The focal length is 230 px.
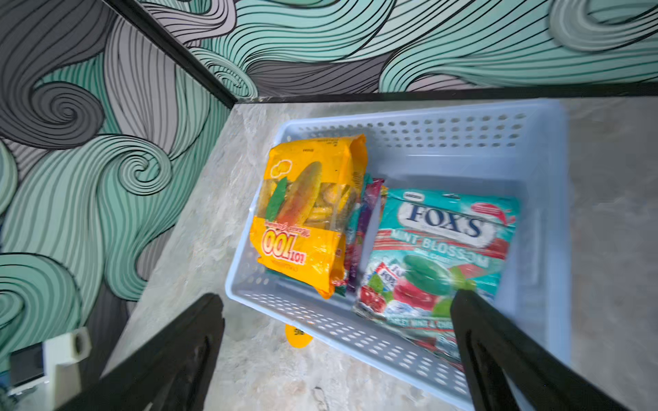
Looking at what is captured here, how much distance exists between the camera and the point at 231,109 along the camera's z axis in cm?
67.5

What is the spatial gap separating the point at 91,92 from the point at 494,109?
0.69 meters

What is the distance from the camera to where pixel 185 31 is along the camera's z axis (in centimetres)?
47.0

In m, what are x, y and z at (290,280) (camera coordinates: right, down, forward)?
(-0.064, 0.112, 0.358)

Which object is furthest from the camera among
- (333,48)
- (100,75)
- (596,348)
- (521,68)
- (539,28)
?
(100,75)

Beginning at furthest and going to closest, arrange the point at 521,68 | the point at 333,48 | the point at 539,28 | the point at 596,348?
the point at 333,48 → the point at 521,68 → the point at 539,28 → the point at 596,348

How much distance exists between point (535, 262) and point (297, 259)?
23.8 cm

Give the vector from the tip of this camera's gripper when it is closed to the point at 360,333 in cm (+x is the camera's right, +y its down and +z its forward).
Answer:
(3.1, 8.3, 15.9)

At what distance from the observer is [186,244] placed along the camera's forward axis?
51.4 cm

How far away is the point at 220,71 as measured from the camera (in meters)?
0.51

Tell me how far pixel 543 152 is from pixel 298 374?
369 mm

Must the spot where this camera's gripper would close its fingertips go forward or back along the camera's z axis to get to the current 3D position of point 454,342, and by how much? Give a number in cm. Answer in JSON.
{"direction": "forward", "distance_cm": 12.1}

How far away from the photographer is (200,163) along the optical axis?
640mm

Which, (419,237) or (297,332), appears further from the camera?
(297,332)

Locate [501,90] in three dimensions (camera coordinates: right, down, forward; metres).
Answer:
(0.251, -0.154, 0.340)

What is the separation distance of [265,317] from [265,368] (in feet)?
0.20

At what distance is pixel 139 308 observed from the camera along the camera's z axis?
496 millimetres

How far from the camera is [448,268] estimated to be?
0.23m

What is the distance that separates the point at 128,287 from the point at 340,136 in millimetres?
614

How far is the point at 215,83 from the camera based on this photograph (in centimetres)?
59.9

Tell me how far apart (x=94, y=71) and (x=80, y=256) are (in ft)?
1.15

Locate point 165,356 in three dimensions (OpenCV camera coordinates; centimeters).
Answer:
(-4.8, 4.1, 6.7)

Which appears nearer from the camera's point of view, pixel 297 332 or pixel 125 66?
pixel 297 332

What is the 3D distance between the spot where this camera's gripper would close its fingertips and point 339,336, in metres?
0.16

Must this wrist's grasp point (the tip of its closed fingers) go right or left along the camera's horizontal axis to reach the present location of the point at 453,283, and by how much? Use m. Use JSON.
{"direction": "right", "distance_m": 0.120}

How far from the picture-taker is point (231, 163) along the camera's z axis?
56.6 cm

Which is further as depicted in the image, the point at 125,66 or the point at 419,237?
the point at 125,66
